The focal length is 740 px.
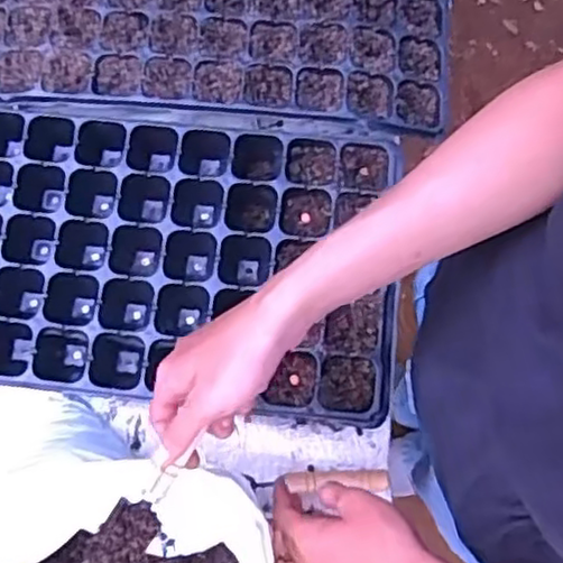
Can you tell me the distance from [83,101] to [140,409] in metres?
0.310

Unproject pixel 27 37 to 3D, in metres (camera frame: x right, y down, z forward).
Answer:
(-0.266, -0.256, 0.752)

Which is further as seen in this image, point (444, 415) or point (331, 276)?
point (444, 415)

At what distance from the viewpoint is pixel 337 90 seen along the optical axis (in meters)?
0.733

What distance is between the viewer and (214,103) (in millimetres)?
732

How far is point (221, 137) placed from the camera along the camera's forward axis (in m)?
0.730

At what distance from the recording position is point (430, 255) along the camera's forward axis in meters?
0.461

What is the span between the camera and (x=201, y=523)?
22.18 inches

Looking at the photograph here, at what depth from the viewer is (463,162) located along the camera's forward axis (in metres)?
0.440

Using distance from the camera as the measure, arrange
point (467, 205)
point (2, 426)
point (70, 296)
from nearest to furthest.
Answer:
point (467, 205) → point (2, 426) → point (70, 296)

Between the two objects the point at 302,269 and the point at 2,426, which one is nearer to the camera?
the point at 302,269

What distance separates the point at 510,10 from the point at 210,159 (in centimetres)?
134.3

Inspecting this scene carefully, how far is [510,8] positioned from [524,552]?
1630 mm

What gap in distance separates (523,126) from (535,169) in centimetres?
2.6

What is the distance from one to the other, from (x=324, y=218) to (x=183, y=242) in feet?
0.470

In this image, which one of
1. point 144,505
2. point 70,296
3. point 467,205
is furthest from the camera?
point 70,296

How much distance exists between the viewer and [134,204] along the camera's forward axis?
0.731 m

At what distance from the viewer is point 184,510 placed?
0.573m

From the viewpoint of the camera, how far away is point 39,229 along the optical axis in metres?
0.721

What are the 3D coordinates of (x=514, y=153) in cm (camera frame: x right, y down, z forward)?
(13.6, -7.6, 43.0)

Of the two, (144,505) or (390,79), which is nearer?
(144,505)

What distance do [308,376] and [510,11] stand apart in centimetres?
146.2

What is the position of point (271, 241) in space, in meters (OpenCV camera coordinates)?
(-0.009, -0.039, 0.695)
